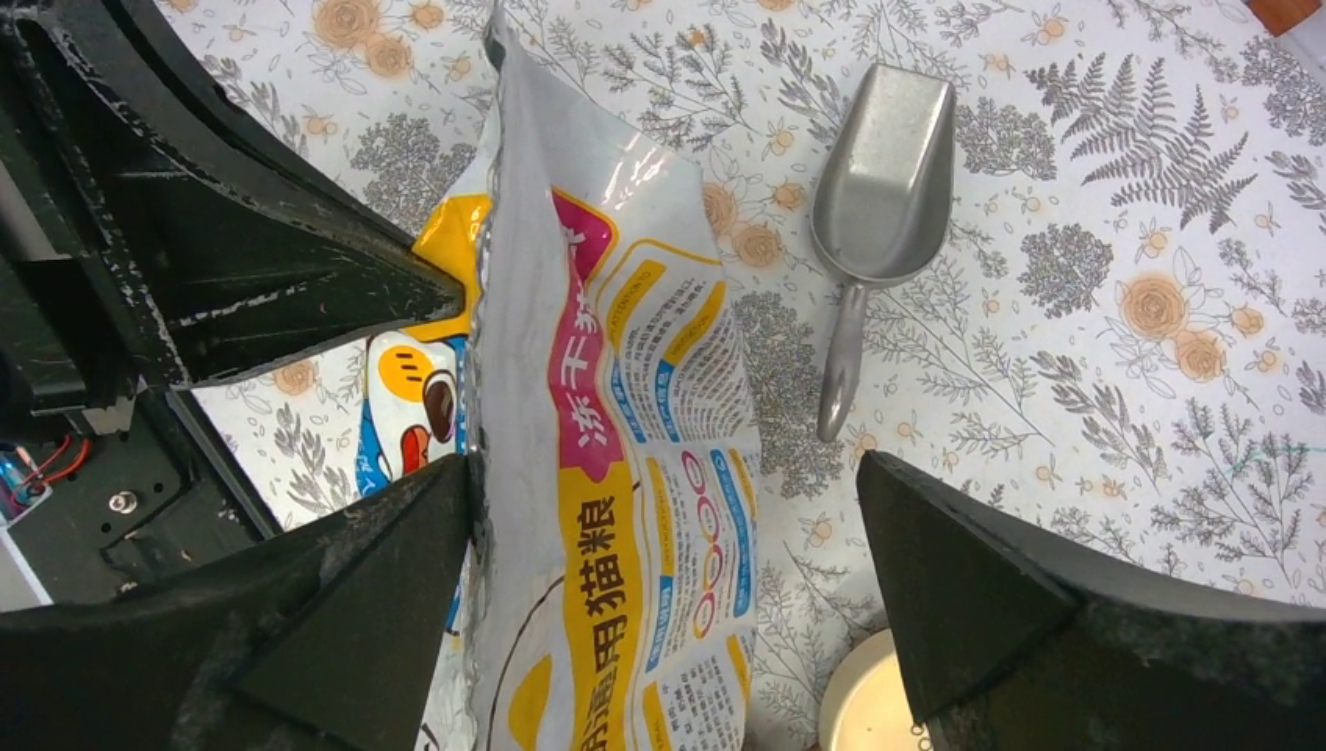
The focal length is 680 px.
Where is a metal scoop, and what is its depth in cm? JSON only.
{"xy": [885, 183], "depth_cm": 43.2}
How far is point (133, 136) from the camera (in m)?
0.14
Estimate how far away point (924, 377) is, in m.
0.42
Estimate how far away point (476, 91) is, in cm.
44.9
